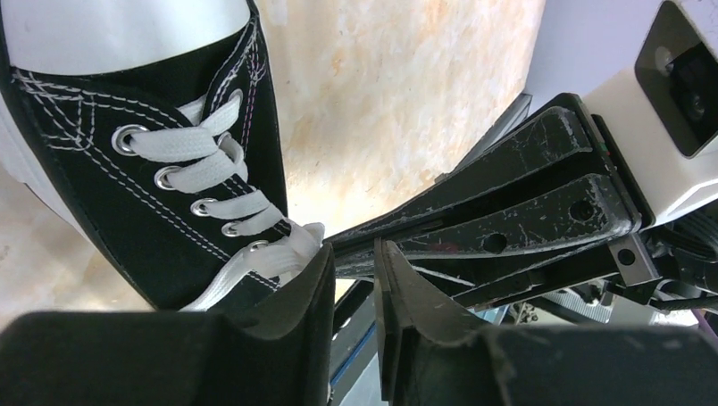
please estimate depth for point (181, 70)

About 109 mm

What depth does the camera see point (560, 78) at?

About 691 mm

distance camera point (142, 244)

About 127 mm

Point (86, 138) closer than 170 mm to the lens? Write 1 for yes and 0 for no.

1

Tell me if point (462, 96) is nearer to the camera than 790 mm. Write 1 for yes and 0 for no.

1

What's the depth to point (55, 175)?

About 101 mm

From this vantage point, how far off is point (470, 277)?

About 187 mm

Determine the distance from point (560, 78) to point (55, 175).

About 770 mm

